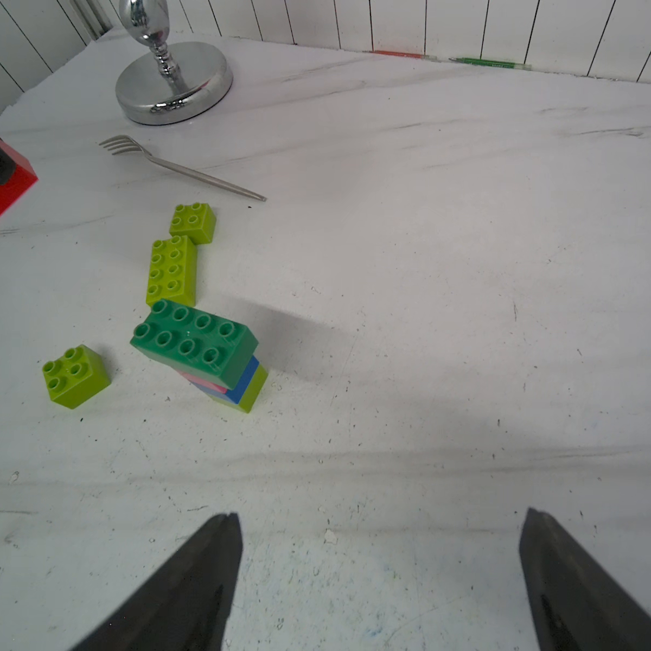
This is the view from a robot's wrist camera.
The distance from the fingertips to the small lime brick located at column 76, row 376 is 28.2 cm.
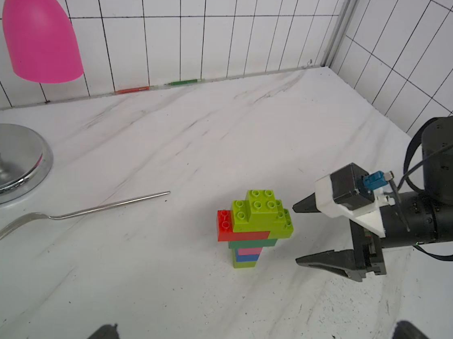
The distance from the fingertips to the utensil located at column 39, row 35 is 42.4 cm.
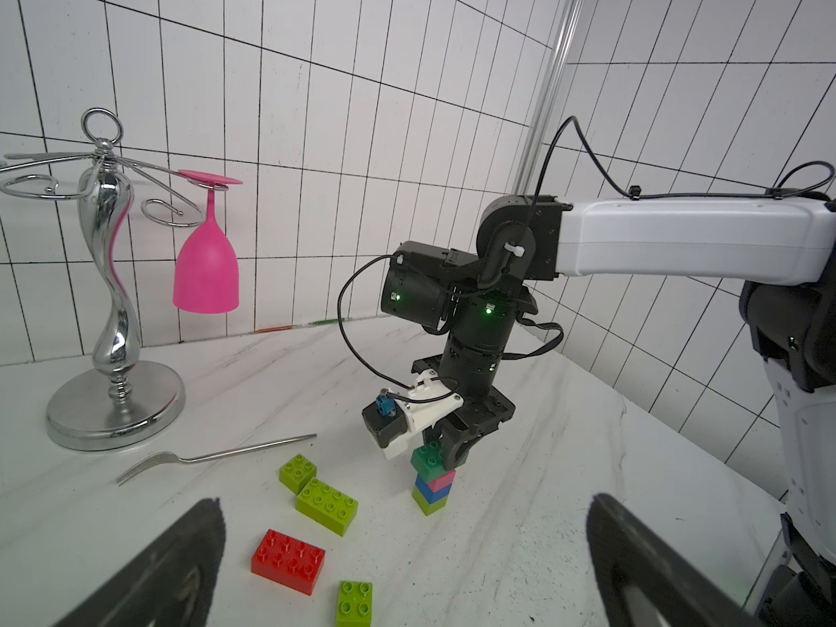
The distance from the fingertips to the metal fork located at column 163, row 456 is 44.7 cm.
